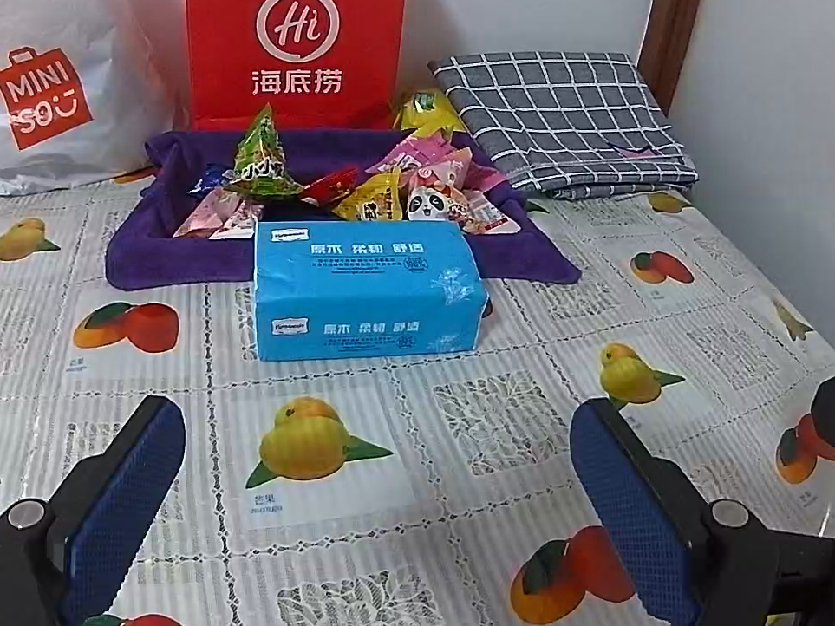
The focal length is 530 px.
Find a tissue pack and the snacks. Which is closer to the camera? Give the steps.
Tissue pack: pixel (366, 290), depth ≈ 33.7 cm
Snacks: pixel (343, 184), depth ≈ 46.9 cm
Compare the depths: 33.7 < 46.9
Closer: tissue pack
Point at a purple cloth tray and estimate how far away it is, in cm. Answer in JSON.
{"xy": [179, 253], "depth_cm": 38.9}
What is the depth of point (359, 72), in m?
0.55
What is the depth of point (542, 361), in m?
0.38
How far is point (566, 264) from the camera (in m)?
0.45
